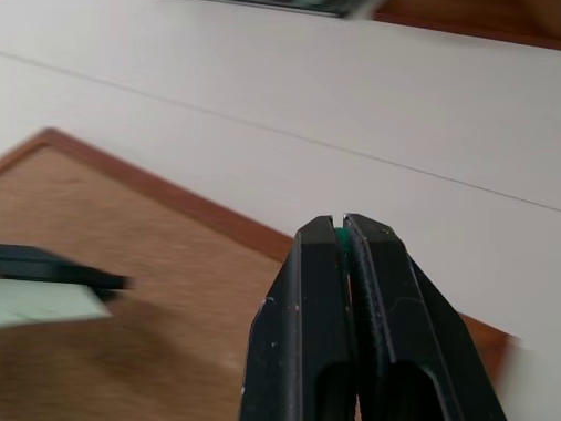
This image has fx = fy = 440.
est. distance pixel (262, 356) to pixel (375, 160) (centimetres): 28.5
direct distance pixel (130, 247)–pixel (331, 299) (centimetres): 24.8
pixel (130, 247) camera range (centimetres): 29.0
